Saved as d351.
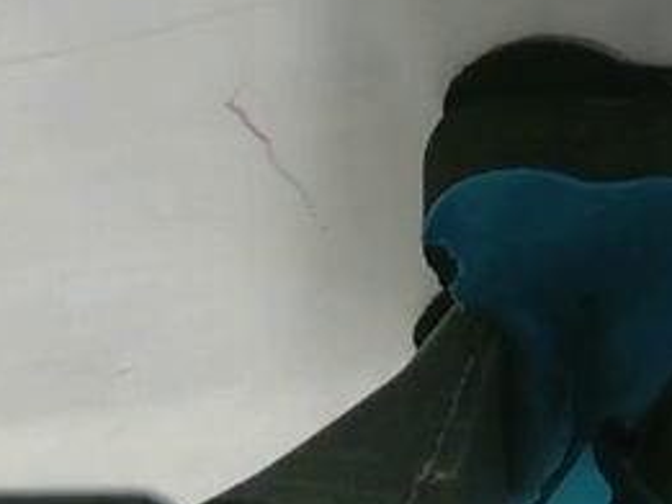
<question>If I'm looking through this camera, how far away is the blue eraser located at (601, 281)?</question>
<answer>111 millimeters</answer>
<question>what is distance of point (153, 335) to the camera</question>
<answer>185 millimeters</answer>
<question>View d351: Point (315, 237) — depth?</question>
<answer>156 millimeters</answer>
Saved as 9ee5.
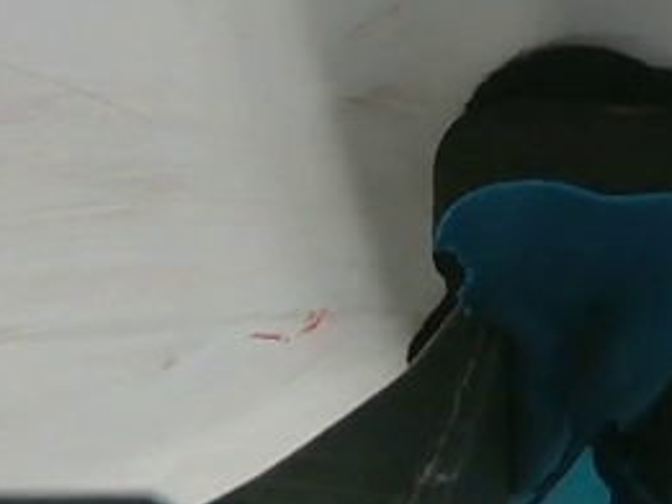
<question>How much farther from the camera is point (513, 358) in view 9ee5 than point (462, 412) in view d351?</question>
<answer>21 millimeters</answer>
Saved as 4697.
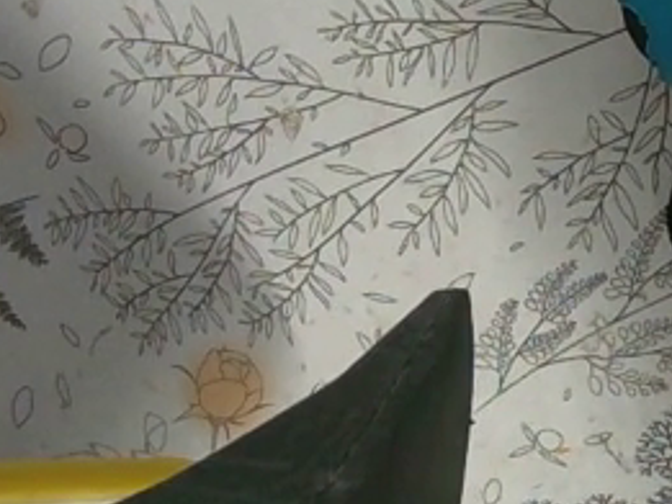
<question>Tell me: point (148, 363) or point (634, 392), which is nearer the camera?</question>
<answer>point (634, 392)</answer>
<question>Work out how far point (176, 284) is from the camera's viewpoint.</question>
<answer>262 millimeters</answer>
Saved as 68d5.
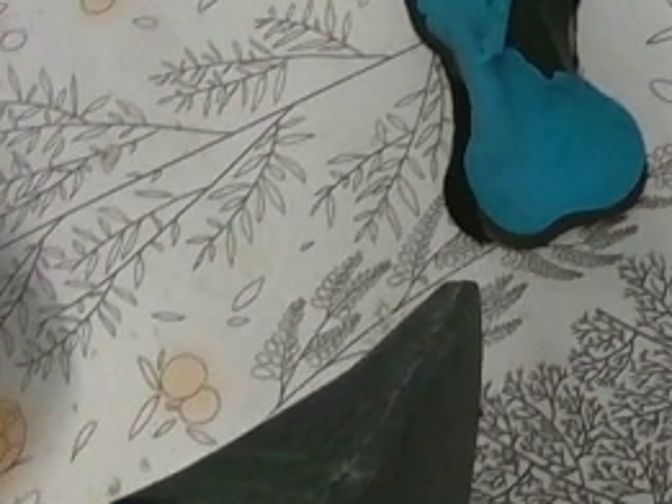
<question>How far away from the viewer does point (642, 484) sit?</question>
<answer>219 millimeters</answer>
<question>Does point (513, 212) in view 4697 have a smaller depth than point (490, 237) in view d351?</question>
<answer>no</answer>
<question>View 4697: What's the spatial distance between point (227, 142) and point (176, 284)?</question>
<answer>37 millimeters</answer>
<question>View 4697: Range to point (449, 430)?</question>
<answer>126 millimeters</answer>
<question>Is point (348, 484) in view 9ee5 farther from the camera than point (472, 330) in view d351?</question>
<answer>no</answer>
